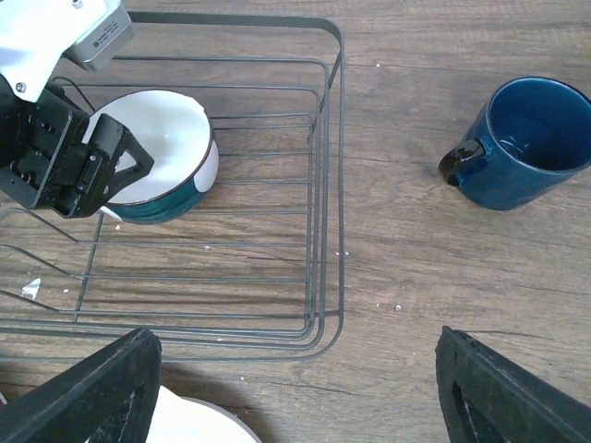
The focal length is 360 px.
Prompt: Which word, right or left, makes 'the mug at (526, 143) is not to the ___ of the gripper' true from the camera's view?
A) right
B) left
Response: B)

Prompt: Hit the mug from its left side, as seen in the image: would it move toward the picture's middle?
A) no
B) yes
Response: A)

